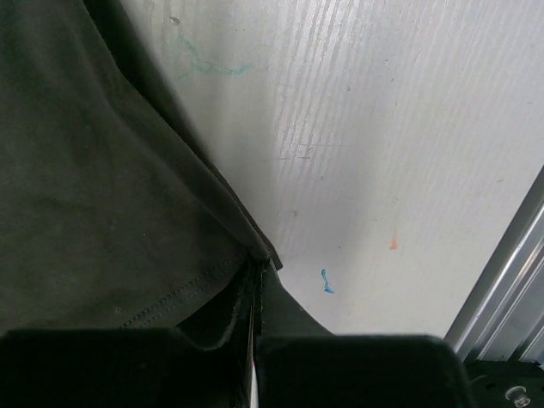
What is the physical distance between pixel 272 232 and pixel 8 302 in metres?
0.111

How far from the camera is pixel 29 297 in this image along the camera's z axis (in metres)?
0.137

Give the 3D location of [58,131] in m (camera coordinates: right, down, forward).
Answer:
(-0.073, -0.024, 0.114)

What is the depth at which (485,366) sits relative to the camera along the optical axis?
0.641 feet

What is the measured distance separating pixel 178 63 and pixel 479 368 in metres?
0.228

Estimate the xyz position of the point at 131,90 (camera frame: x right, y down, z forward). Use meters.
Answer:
(-0.046, -0.038, 0.111)

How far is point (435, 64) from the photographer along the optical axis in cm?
11.8

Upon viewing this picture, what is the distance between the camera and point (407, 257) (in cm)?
15.8

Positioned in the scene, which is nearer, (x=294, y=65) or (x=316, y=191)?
(x=294, y=65)

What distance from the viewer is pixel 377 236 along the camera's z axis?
0.494ft

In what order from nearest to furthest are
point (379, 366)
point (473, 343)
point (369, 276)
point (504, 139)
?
point (379, 366), point (504, 139), point (369, 276), point (473, 343)

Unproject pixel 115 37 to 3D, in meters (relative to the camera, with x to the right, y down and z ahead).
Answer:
(-0.049, -0.052, 0.105)

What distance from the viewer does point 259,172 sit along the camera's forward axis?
131 mm

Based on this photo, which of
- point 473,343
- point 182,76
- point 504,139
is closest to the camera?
point 182,76

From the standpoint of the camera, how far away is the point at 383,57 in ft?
0.379

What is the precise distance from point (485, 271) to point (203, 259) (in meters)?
0.142

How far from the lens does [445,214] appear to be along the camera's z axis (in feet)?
0.488

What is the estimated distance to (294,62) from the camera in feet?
0.372

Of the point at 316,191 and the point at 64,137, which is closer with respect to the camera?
the point at 64,137

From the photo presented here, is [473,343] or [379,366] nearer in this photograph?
[379,366]

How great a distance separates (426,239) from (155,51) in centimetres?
13.6

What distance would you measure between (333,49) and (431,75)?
0.126 ft

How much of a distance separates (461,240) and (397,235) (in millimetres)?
34
